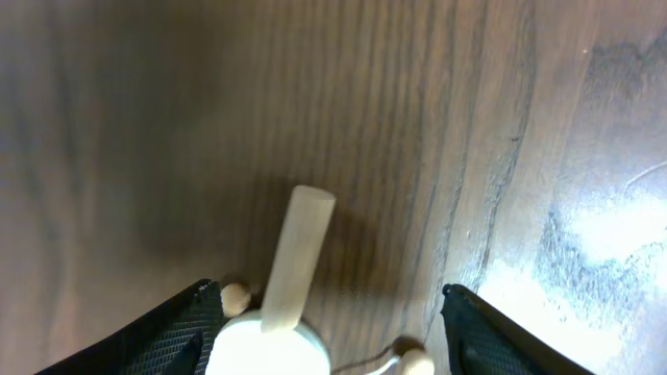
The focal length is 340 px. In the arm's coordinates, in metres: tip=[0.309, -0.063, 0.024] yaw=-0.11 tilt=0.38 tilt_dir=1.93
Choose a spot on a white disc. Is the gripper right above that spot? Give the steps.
White disc: at (251, 352)
Going straight down, the gripper lands at: (347, 267)
Gap right in the image ≈ -0.038 m
Gap up in the image ≈ -0.035 m
Image right, in the arm's axes = (cos(yaw), sin(yaw)) = (cos(-0.11), sin(-0.11)) = (0.994, -0.110)
Image up, in the arm's axes = (-sin(yaw), cos(yaw)) = (0.110, 0.994)
Move = gap right · image right + gap up · image up = -0.038 · (0.994, -0.110) + (-0.035) · (0.110, 0.994) = (-0.042, -0.031) m
Goal = tip + move = (0.309, -0.063) + (-0.042, -0.031) = (0.267, -0.094) m
Length of the move = √((-0.042)² + (-0.031)²) = 0.052 m
Lined up (within 0.02 m)? 0.052 ≥ 0.02, so no
